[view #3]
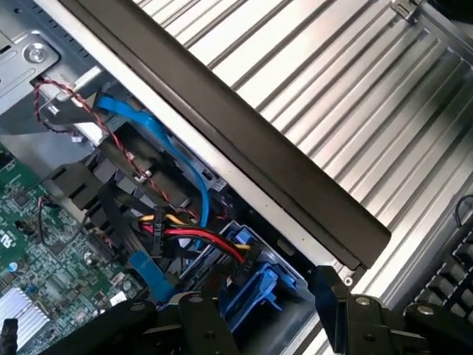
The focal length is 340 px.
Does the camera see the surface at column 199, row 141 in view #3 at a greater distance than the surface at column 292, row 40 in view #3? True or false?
false
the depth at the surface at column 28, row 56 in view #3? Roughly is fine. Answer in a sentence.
The camera sees the surface at column 28, row 56 in view #3 at a depth of 276 millimeters.
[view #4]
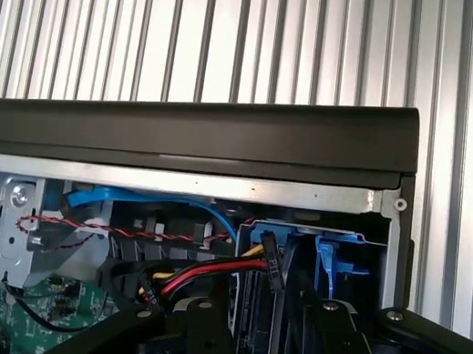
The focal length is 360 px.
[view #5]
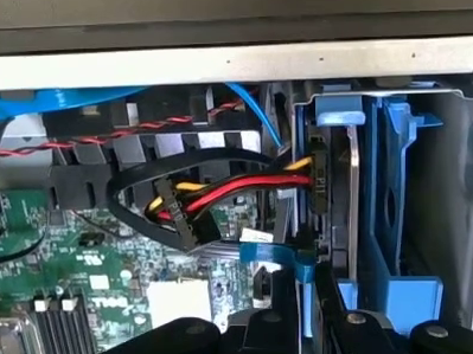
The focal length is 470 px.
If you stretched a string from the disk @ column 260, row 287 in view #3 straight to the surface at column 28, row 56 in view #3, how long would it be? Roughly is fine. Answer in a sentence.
In the real scene, the disk @ column 260, row 287 in view #3 and the surface at column 28, row 56 in view #3 are separated by 258 millimeters, point to point.
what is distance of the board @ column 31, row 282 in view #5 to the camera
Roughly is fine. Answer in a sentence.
The depth of the board @ column 31, row 282 in view #5 is 364 millimeters.
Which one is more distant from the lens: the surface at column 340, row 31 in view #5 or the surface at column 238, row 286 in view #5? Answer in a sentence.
Between the surface at column 340, row 31 in view #5 and the surface at column 238, row 286 in view #5, the one lying at greater depth is the surface at column 238, row 286 in view #5.
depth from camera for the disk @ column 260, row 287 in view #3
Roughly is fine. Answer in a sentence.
The camera is separated from the disk @ column 260, row 287 in view #3 by 212 millimeters.
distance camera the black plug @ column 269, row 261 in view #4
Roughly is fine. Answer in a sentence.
Along the camera's viewing axis, the black plug @ column 269, row 261 in view #4 is 151 millimeters out.
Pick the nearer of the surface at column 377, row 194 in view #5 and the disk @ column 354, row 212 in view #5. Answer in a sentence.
Looking at the surface at column 377, row 194 in view #5 and the disk @ column 354, row 212 in view #5, the camera sits closer to the disk @ column 354, row 212 in view #5.
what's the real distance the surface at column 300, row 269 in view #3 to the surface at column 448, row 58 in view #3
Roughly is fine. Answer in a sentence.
The distance of the surface at column 300, row 269 in view #3 from the surface at column 448, row 58 in view #3 is about 409 millimeters.
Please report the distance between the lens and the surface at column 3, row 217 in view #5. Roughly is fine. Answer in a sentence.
The surface at column 3, row 217 in view #5 sits 344 millimeters from the camera.
